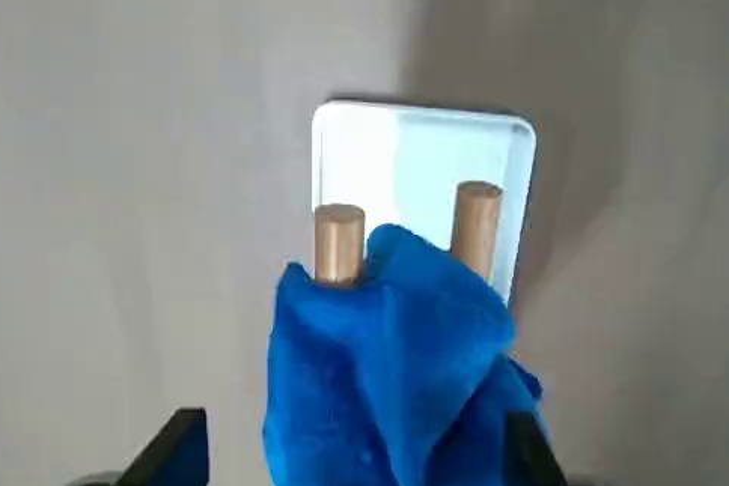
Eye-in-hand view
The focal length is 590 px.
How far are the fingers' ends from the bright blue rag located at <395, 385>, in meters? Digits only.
0.015
